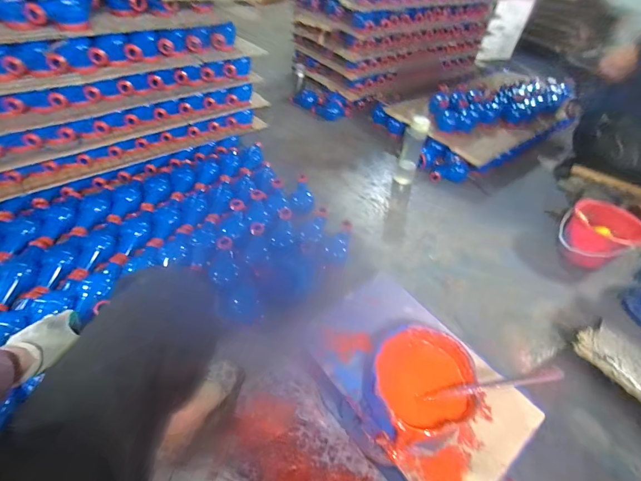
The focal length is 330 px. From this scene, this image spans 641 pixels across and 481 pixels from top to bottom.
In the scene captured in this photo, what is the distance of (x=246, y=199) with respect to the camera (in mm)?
1136

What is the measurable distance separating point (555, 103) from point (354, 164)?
1.145 meters

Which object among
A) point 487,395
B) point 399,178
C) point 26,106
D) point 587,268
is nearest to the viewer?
point 487,395

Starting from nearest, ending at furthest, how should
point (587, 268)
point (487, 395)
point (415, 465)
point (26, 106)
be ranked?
point (415, 465) → point (487, 395) → point (26, 106) → point (587, 268)

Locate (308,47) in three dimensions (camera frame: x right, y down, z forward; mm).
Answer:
(-67, -1076, 1851)

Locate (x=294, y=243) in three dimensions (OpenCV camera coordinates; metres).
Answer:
(-0.083, 0.010, 1.037)

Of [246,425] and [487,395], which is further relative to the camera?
[246,425]

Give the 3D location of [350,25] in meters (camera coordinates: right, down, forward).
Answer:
(0.142, -1.003, 1.551)

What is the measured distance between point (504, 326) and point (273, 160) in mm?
1110

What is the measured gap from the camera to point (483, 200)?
1323 millimetres

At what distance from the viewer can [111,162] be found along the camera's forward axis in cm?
113.6

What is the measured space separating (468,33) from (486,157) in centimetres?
87.1

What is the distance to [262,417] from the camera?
0.717m

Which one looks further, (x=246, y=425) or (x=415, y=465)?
(x=246, y=425)

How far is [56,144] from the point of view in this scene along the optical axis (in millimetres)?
992

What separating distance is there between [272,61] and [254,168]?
48.66 inches

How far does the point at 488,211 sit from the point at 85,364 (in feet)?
4.267

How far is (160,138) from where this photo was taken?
1200mm

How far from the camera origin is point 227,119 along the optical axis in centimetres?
130.6

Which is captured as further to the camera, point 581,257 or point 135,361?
point 581,257

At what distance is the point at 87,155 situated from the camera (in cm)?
106.6

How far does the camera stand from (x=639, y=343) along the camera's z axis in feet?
3.207

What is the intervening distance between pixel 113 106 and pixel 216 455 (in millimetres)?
1012
